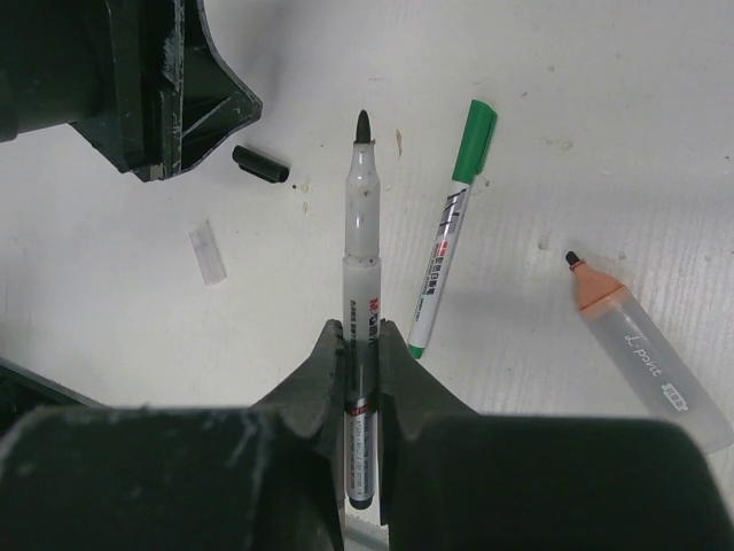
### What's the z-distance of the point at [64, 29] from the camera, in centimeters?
15.8 cm from the camera.

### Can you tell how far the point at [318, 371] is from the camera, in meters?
Maybe 0.099 m.

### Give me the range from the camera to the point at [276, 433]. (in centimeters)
Maybe 3.5 cm.

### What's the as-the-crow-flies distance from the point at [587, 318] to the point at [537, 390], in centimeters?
Straight line: 4.7 cm.

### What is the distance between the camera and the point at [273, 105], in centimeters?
29.3 cm from the camera.

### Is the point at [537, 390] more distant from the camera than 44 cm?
no

